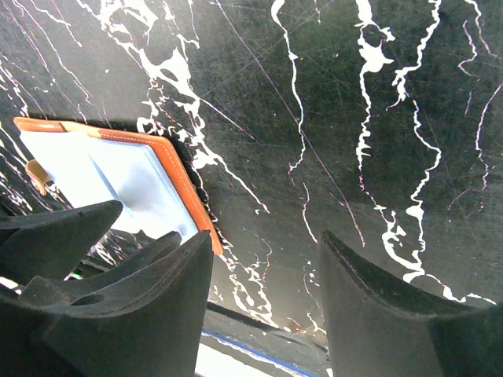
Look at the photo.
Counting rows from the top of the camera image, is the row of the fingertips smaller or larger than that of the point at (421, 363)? smaller
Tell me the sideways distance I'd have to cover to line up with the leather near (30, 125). left 17.4 cm
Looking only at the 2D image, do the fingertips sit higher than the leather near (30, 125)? no
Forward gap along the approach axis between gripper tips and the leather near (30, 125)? 12.1 cm
